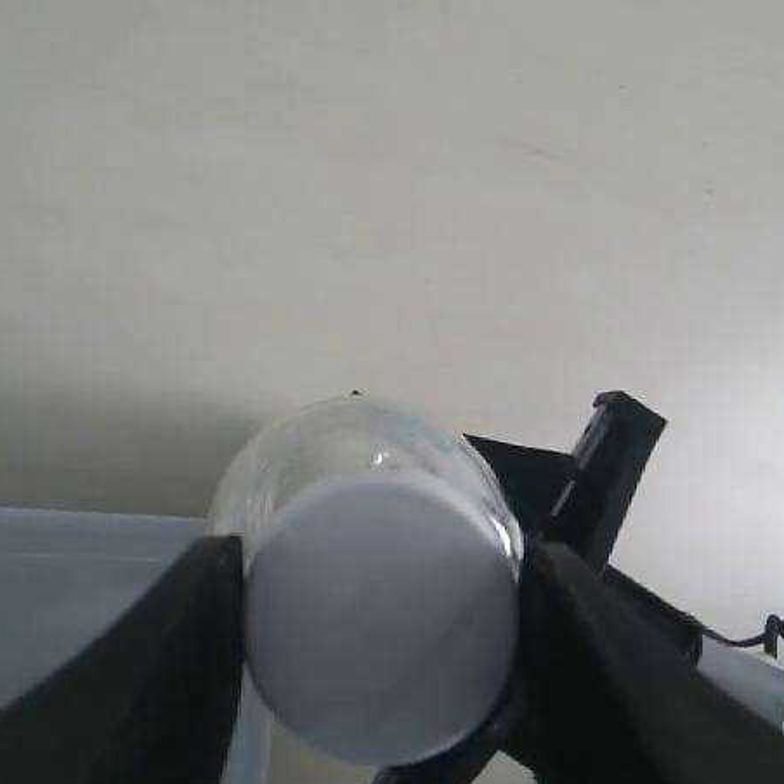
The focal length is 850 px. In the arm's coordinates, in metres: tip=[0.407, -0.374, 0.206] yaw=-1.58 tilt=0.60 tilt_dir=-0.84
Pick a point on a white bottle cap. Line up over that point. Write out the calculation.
White bottle cap: pixel (382, 614)
Where the gripper would land: (392, 605)
Gap right in the picture ≈ -0.010 m
Gap up in the picture ≈ 0.004 m
Picture right, in the arm's axes = (cos(yaw), sin(yaw)) = (cos(-1.58), sin(-1.58)) = (-0.009, -1.000)
Picture up, in the arm's axes = (-sin(yaw), cos(yaw)) = (1.000, -0.009)
Move = gap right · picture right + gap up · picture up = -0.010 · (-0.009, -1.000) + 0.004 · (1.000, -0.009) = (0.004, 0.010) m
New position = tip + move = (0.407, -0.374) + (0.004, 0.010) = (0.411, -0.364) m
Length of the move = √(0.004² + 0.010²) = 0.011 m
Lined up already (within 0.02 m)? 0.011 < 0.02, so yes
